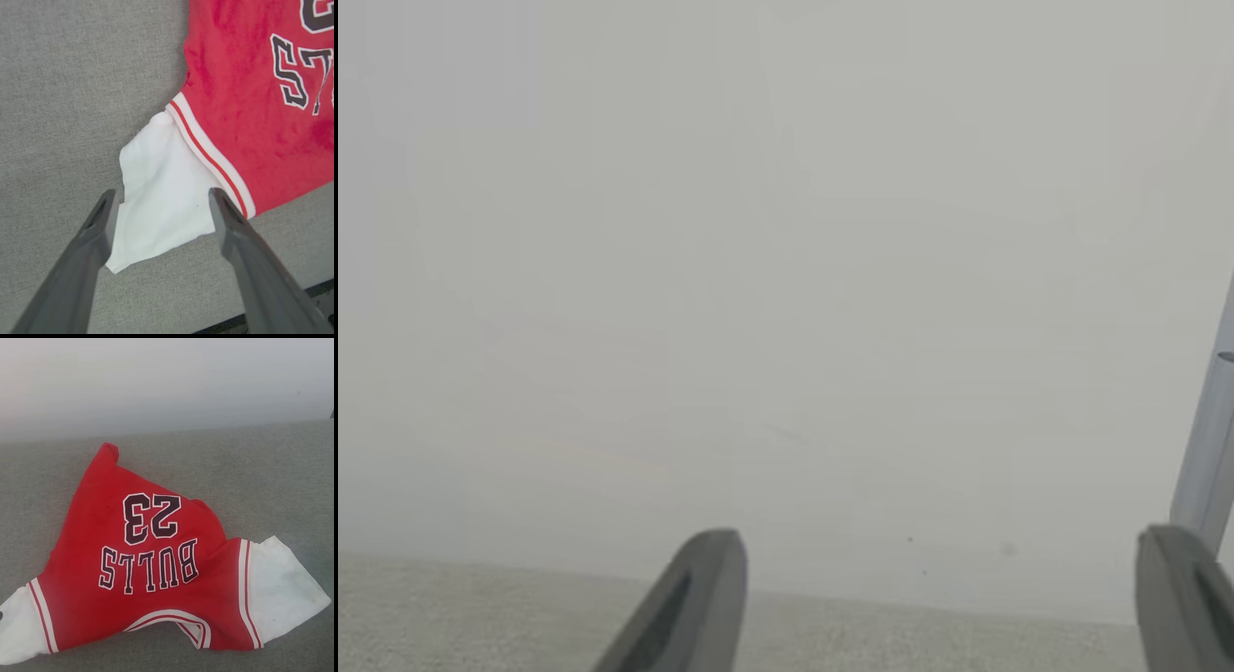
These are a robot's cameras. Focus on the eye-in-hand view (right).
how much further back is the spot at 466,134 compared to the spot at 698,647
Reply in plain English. The depth of the spot at 466,134 exceeds that of the spot at 698,647 by 18.8 in.
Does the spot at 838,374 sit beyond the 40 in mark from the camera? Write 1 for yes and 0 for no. 0
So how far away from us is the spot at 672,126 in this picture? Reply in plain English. The spot at 672,126 lies at roughly 22.3 in from the camera.
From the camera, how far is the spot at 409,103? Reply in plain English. The spot at 409,103 appears at a camera distance of 22.4 in.
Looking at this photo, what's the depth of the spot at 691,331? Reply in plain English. The z-distance from the camera to the spot at 691,331 is 23.8 in.
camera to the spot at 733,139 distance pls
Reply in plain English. The range from the camera to the spot at 733,139 is 22.3 in.
